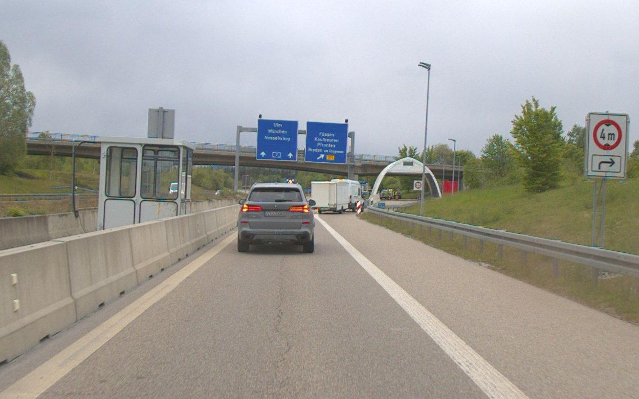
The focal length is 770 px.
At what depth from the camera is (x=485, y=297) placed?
11.5 m

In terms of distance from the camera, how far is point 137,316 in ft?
31.2

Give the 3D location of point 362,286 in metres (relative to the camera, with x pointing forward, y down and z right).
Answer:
(12.90, 1.38, 0.71)

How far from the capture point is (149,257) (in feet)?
45.1

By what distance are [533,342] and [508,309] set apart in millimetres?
2317

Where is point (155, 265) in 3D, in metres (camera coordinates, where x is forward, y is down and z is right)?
(13.92, 1.14, -2.96)

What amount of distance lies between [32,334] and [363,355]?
3.17 metres

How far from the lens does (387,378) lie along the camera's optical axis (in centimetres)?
652

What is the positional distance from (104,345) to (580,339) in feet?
16.4

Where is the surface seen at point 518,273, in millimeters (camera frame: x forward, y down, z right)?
(15515, 1411, 3989)

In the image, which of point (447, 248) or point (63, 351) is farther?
point (447, 248)

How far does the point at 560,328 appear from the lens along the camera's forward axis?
9.05 meters

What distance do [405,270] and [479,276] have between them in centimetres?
168

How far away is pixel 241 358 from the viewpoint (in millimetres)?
7131

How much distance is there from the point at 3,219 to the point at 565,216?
2037 centimetres

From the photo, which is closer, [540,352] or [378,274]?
[540,352]

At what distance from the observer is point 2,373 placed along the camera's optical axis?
21.0ft

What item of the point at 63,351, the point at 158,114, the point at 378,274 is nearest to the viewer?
the point at 63,351

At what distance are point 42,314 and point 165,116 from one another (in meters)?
35.4

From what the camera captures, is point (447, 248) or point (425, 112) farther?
point (425, 112)

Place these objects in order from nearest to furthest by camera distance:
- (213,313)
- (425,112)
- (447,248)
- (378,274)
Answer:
(213,313), (378,274), (447,248), (425,112)

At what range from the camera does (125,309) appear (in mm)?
9980

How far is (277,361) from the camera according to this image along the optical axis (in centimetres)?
706
